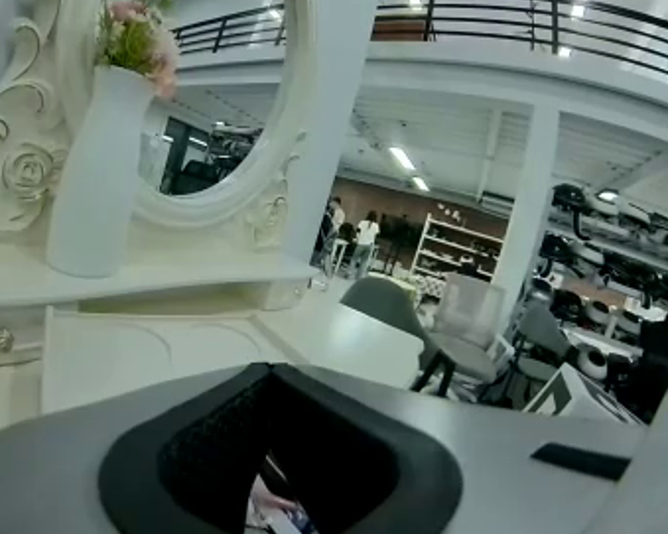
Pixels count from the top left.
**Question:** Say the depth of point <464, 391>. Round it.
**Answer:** roughly 222 centimetres

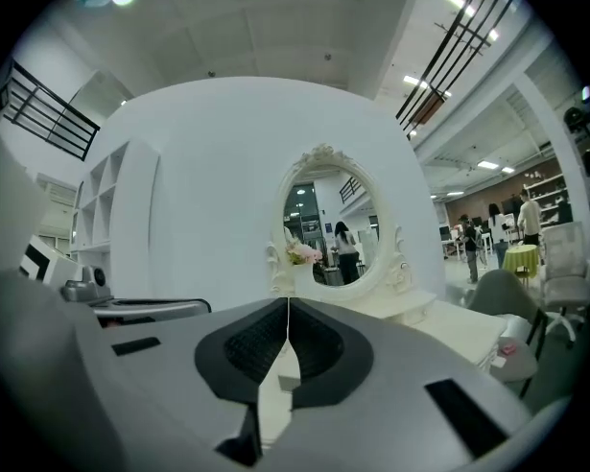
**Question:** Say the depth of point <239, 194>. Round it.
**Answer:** roughly 65 centimetres

